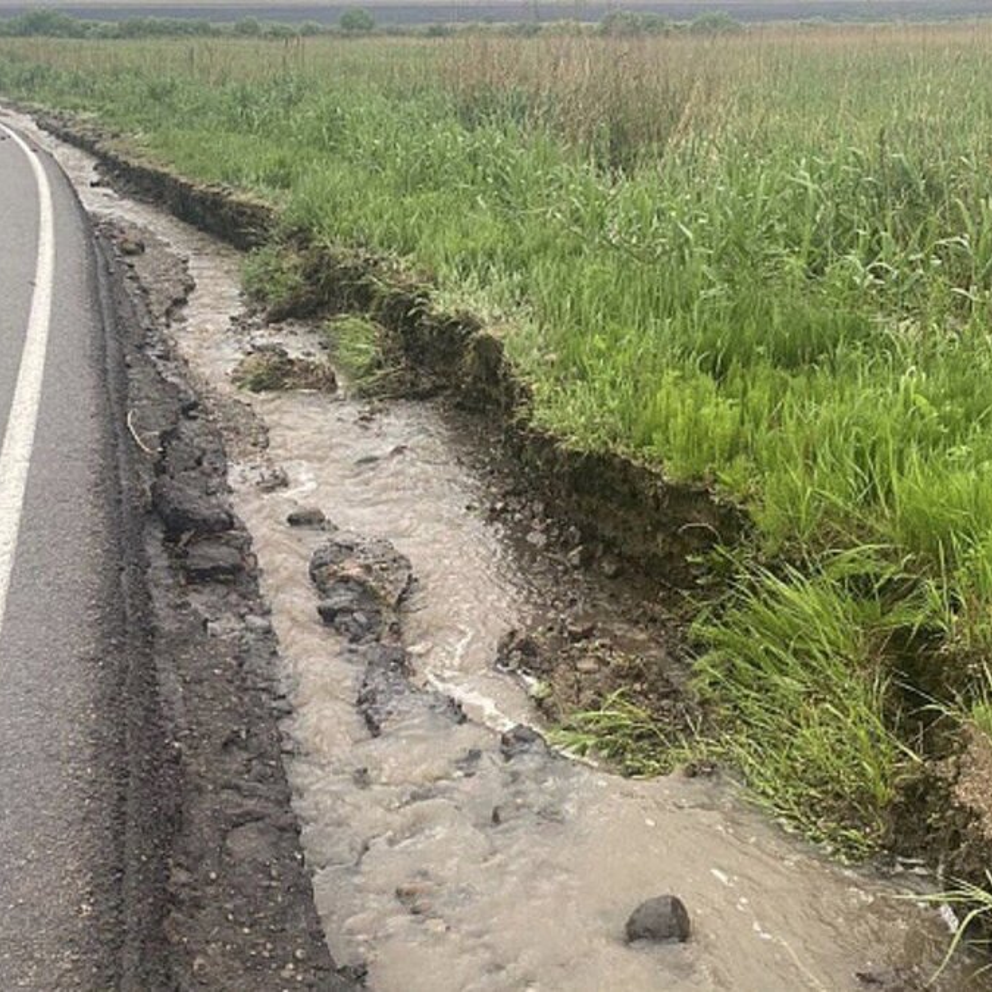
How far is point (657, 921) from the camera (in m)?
2.961
